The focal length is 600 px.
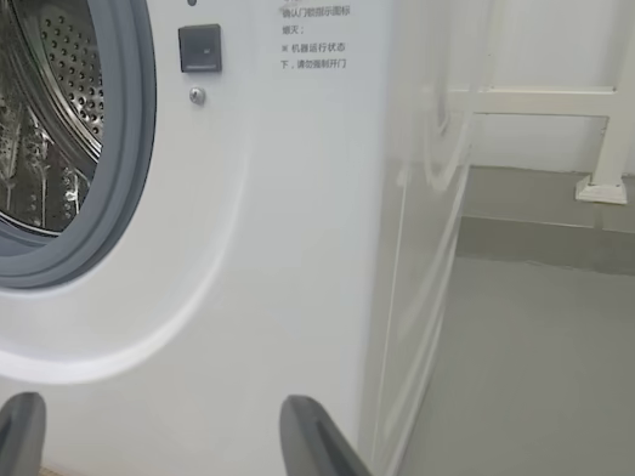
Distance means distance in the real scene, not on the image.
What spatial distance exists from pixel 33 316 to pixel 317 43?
30.7 centimetres

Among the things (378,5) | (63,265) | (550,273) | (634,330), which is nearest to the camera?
(378,5)

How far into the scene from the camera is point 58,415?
18.00 inches

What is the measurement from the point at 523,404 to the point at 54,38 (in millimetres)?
747

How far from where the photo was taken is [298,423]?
0.098 m

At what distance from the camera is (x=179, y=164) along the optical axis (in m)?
0.356

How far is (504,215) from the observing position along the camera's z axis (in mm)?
1165

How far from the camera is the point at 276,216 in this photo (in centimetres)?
32.9

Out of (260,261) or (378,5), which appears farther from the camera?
(260,261)

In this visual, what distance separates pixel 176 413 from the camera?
1.357 feet

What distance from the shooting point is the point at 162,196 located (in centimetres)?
36.8

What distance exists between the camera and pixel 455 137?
21.76 inches

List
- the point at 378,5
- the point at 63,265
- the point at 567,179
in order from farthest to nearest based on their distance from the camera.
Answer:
the point at 567,179 > the point at 63,265 > the point at 378,5

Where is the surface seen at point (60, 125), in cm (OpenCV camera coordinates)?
(-32.4, -15.0, 74.8)

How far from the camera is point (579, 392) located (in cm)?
82.9

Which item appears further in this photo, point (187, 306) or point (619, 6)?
point (619, 6)

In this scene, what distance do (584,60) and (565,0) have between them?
3.93 inches

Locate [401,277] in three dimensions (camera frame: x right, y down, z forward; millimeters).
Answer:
(49, 25, 396)

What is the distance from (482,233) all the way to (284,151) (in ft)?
2.942

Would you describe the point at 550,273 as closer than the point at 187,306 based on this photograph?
No

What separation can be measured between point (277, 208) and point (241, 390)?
129 millimetres

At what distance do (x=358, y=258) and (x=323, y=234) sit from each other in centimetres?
2.1

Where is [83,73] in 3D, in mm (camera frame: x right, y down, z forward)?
(-291, -211, 754)
